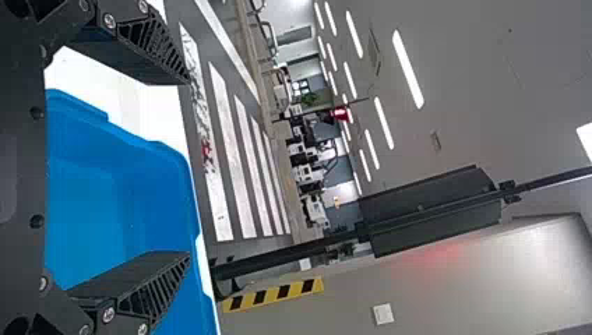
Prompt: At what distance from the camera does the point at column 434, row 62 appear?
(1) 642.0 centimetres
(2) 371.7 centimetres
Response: 2

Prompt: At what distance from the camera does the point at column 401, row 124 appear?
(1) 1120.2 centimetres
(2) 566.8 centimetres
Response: 2

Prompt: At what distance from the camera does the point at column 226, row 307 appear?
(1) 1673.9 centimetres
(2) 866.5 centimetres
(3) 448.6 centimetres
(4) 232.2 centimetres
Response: 4

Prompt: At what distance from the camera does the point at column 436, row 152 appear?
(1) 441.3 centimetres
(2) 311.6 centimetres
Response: 1

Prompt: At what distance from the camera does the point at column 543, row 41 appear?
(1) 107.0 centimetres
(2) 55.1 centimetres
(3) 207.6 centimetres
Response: 3

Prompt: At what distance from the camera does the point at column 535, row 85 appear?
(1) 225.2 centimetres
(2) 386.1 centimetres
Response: 1

